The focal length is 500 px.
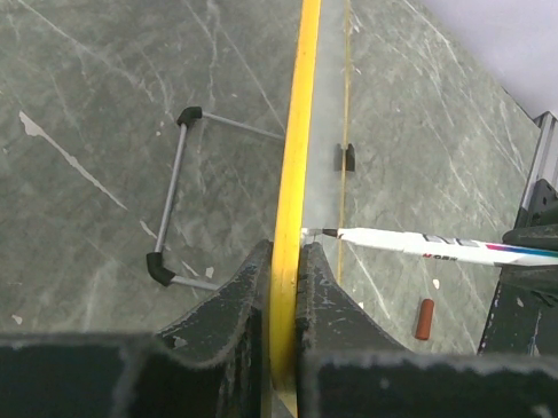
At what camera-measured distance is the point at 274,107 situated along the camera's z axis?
0.49 meters

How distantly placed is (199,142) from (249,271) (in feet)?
1.07

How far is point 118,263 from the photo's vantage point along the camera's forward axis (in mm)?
348

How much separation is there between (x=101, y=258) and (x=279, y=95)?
24.6 centimetres

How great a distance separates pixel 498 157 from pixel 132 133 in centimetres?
50.2

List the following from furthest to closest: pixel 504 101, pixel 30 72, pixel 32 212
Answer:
pixel 504 101 → pixel 30 72 → pixel 32 212

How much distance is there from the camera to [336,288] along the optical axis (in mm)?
102

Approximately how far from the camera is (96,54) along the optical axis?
0.41 m

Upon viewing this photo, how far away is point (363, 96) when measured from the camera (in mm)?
568

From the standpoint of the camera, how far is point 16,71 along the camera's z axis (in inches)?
14.52

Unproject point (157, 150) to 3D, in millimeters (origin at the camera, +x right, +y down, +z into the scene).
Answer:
(-96, -47, 401)

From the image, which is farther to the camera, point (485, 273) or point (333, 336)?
point (485, 273)

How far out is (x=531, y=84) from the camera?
0.80 m

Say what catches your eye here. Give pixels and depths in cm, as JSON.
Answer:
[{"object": "marker", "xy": [468, 249], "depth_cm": 20.7}]

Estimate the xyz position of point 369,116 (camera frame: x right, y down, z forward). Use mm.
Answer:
(104, -106, 558)

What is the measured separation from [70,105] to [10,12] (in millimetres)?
90

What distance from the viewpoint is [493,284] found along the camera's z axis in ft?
1.78
